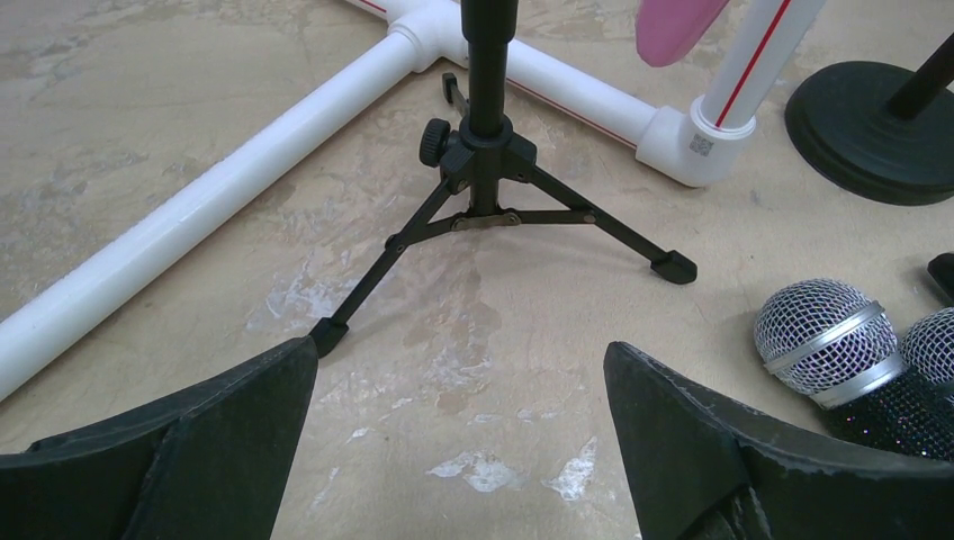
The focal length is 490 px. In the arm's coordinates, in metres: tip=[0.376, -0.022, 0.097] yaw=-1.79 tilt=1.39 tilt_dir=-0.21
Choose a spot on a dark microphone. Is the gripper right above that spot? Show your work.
Dark microphone: pixel (826, 340)
Going straight down, the gripper lands at: (469, 422)
Error right in the image ~ 0.143 m
Error up in the image ~ 0.022 m
Image right, in the arm's axes = (cos(yaw), sin(yaw)) = (cos(-1.79), sin(-1.79)) = (-0.217, -0.976)
Image up, in the arm's axes = (-sin(yaw), cos(yaw)) = (0.976, -0.217)
Move = error right * image right + error up * image up = 0.143 * (-0.217, -0.976) + 0.022 * (0.976, -0.217) = (-0.010, -0.144) m
New position = tip + move = (0.376, -0.022) + (-0.010, -0.144) = (0.366, -0.166) m
Distance to move = sqrt((-0.010)**2 + (-0.144)**2) = 0.144 m
Lined up (within 0.02 m)? 0.144 >= 0.02, so no
